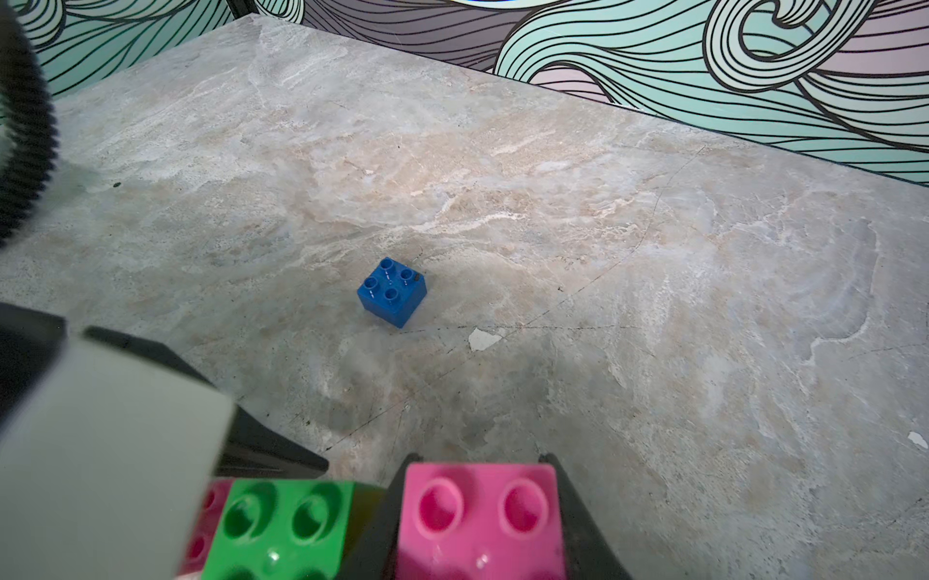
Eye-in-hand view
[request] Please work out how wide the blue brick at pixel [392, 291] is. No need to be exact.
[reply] Around 4 cm.
